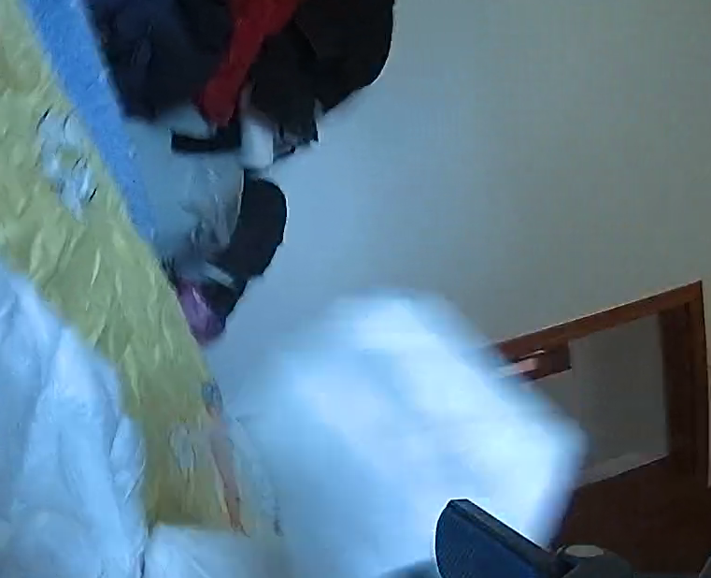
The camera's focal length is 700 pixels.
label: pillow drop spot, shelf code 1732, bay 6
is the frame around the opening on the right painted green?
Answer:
no, it's brown
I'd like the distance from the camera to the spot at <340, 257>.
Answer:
Around 2.23 m.
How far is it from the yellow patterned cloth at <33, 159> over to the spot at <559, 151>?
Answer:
~2.03 m
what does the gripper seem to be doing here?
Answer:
moving a white pillow or cloth
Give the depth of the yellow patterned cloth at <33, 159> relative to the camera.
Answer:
About 0.45 m.
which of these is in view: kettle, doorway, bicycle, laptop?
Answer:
doorway
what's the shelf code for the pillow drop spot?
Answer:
shelf code 1732
